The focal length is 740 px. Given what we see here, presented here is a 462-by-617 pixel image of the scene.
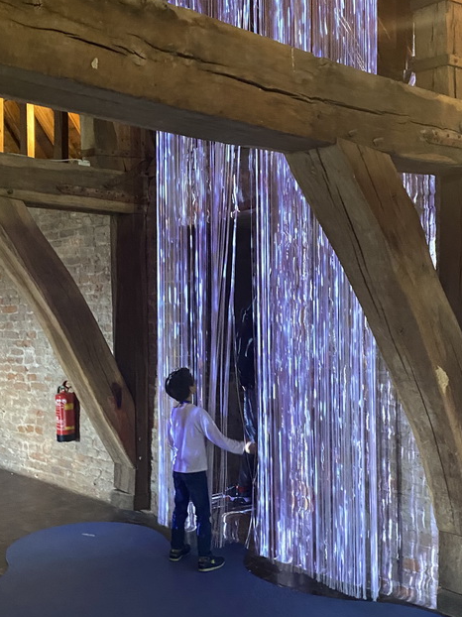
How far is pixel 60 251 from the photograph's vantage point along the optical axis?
6311 millimetres

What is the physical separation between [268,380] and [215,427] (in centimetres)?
52

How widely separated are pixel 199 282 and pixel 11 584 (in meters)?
2.16

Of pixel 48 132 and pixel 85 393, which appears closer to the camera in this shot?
pixel 85 393

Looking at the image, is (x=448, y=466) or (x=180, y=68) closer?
(x=180, y=68)

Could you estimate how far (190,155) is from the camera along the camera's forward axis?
4.87 meters

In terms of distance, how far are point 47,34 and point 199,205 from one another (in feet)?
9.54

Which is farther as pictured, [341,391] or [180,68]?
[341,391]

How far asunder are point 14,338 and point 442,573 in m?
4.64

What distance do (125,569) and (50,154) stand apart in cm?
484

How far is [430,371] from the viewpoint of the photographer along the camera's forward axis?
10.9ft

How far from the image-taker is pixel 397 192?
9.84 ft

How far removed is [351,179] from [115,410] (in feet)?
10.8

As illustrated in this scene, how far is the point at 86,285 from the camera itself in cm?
607

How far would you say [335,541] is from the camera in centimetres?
411

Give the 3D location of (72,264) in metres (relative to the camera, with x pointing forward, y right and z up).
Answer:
(6.21, -1.33, 0.37)

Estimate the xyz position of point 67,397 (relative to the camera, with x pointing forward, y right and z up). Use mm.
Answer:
(6090, -1354, -738)

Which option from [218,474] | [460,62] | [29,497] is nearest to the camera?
[460,62]

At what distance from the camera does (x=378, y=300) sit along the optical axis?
3196mm

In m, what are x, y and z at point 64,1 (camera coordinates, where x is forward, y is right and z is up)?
(1.95, -0.44, 0.80)

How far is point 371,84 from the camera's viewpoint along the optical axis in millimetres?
2880

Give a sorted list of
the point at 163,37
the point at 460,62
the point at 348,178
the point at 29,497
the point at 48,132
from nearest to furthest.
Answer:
the point at 163,37
the point at 348,178
the point at 460,62
the point at 29,497
the point at 48,132

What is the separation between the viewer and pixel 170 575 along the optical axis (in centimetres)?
438
